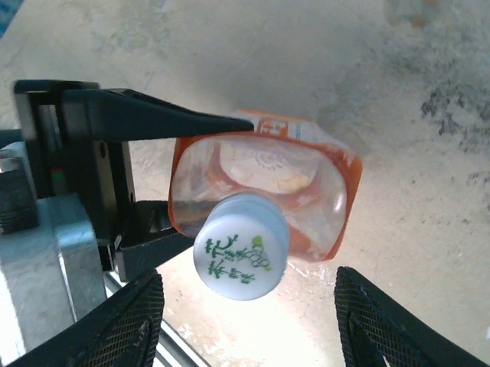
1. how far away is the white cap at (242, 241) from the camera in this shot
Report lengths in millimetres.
about 90 mm
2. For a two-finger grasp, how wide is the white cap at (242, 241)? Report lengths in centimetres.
about 2.8 cm
